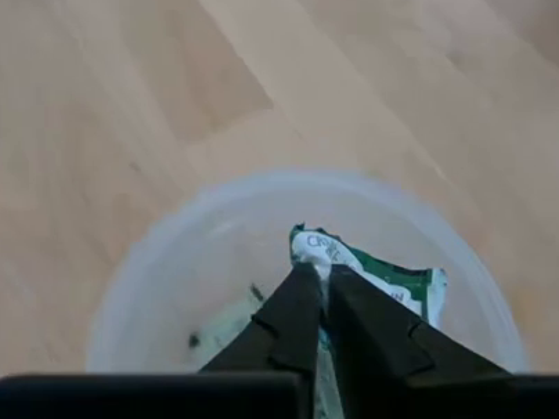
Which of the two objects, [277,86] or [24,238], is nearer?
[24,238]

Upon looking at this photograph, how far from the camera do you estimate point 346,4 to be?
25.2 cm

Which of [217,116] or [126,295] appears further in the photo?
[217,116]

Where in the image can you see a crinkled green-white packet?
(374,271)

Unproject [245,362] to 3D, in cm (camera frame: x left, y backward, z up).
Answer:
(0.5, -6.1, -2.1)

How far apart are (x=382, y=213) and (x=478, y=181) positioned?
48 mm

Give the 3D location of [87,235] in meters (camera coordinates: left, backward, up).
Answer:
(0.078, -0.182, -0.011)

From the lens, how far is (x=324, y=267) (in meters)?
0.10

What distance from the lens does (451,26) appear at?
9.68 inches

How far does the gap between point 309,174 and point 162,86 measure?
87mm

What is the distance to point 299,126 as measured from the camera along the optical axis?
210 mm

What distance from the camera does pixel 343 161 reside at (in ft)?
0.66

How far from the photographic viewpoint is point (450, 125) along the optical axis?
0.701ft

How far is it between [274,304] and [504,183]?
15.7 cm

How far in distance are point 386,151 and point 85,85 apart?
0.15 m

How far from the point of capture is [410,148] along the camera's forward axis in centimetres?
20.7

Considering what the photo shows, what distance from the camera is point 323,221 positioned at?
188mm

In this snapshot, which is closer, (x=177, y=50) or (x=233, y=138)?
(x=233, y=138)
